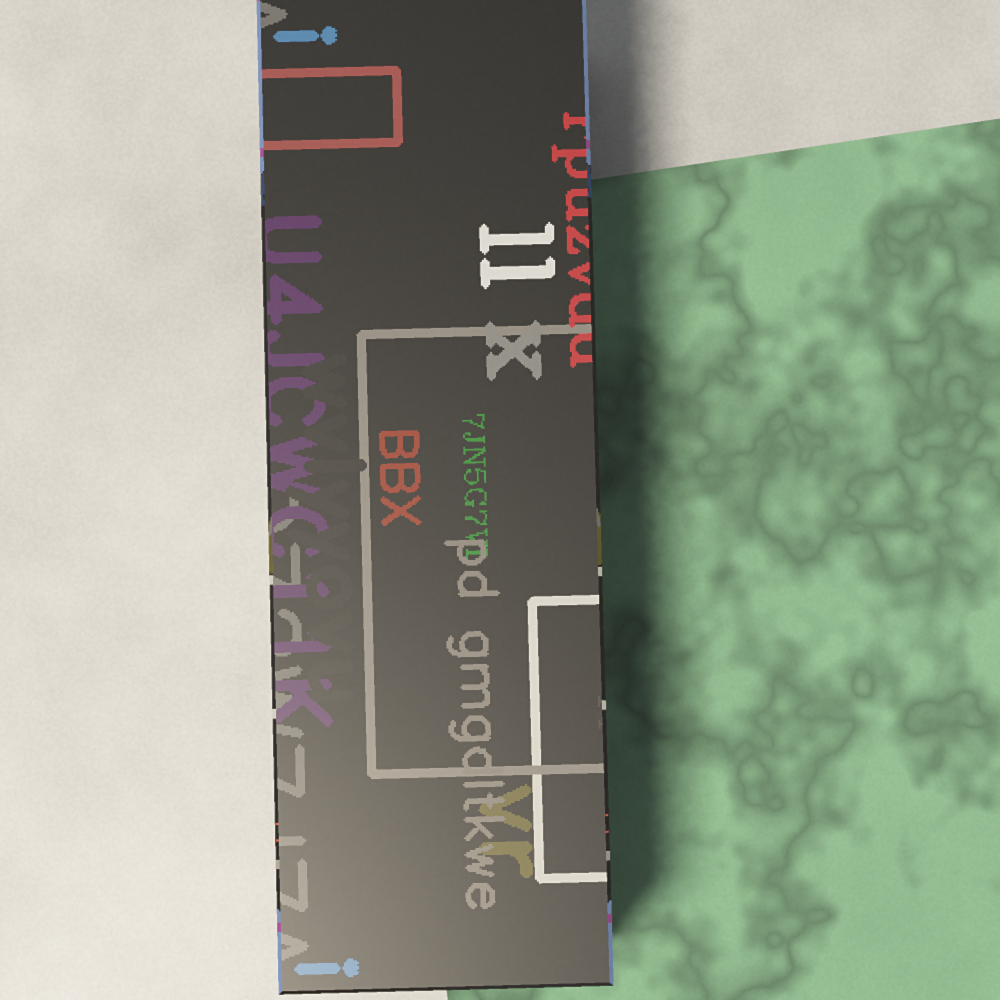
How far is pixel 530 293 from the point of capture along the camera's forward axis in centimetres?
55.7

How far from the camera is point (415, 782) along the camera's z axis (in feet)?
1.810

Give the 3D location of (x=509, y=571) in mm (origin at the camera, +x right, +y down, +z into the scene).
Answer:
(2, 14, 554)

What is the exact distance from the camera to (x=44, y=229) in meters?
0.630

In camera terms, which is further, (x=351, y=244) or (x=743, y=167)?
(x=743, y=167)

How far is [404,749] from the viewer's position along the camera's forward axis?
0.552m

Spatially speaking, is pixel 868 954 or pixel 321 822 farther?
pixel 868 954

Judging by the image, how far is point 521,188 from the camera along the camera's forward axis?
1.829 feet

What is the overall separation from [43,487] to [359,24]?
0.135 meters

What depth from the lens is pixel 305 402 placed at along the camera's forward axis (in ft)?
1.822

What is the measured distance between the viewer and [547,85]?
1.833 feet

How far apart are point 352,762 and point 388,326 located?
85 millimetres

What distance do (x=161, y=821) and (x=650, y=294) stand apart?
159mm

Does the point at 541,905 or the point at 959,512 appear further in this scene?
the point at 959,512

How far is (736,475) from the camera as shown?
627 mm

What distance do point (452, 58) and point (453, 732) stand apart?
0.434 ft

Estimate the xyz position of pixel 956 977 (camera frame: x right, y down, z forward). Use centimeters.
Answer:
(10.0, 10.5, 62.2)
